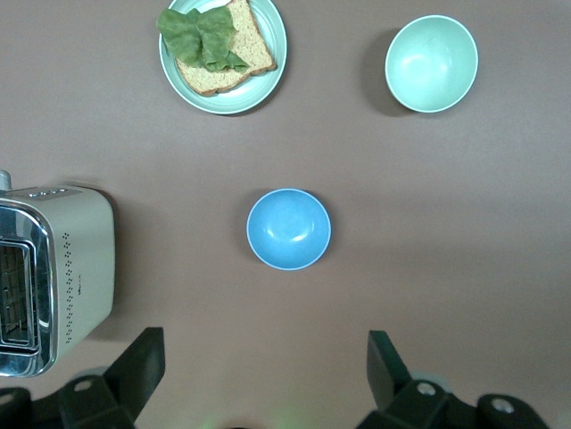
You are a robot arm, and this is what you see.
Input: To push the toaster @ (56,228) off the nearer of the photo's left and right edges, which side of it do I poke, right or left?
Output: right
Input: Of the gripper's left or right sides in the wrist camera view, which one lacks the toaster @ (56,228)?
Output: right
